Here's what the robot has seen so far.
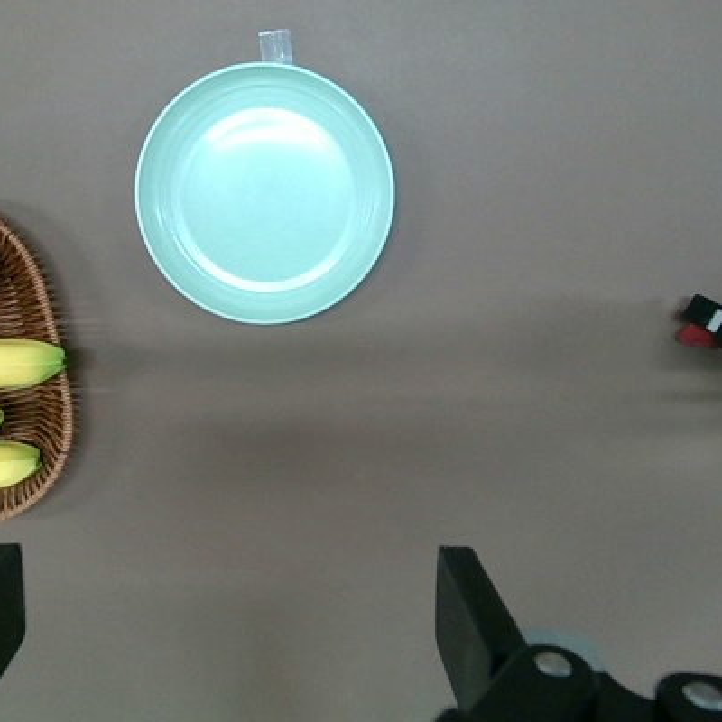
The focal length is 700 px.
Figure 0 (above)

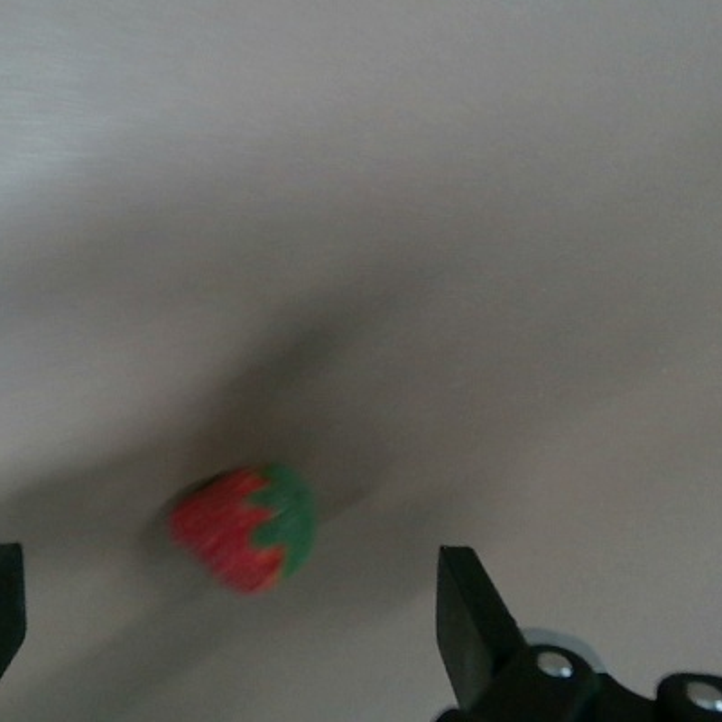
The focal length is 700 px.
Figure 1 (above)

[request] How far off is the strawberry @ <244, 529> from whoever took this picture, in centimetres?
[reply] 17.1 cm or so.
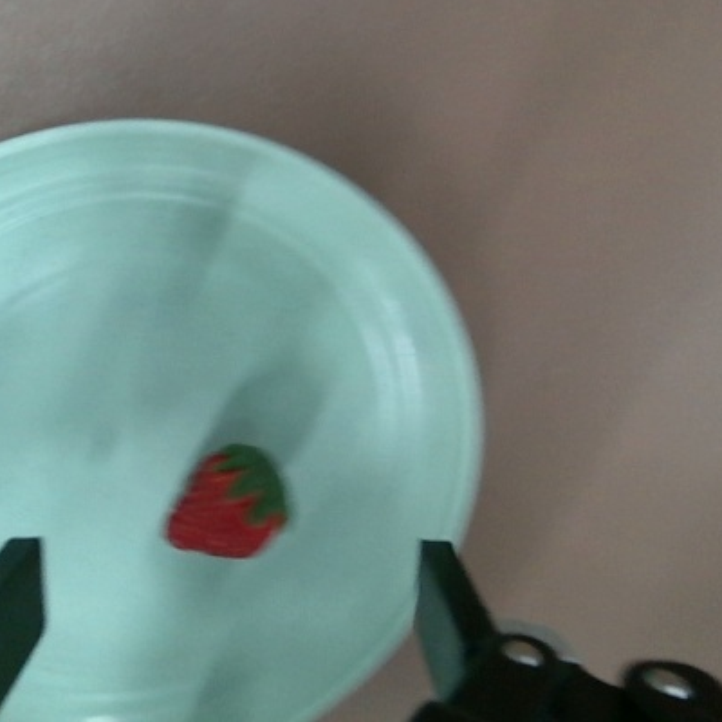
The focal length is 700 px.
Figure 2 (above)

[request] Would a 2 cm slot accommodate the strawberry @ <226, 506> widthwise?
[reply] No
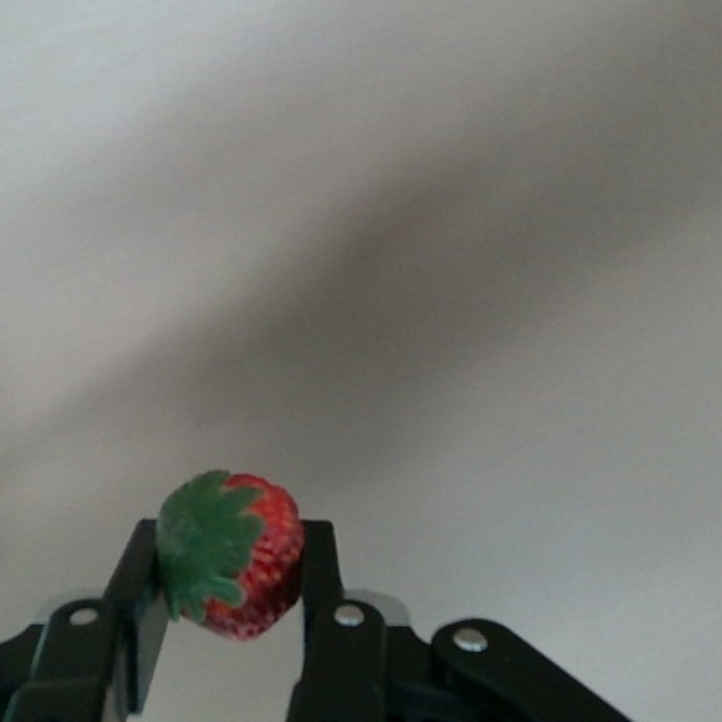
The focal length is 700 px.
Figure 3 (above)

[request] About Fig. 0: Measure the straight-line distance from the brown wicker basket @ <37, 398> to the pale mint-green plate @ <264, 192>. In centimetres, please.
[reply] Best guess: 25.5 cm.
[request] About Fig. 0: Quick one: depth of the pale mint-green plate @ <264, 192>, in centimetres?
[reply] About 54.9 cm.
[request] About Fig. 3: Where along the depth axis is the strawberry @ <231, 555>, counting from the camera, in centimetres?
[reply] Roughly 13.6 cm from the viewpoint.
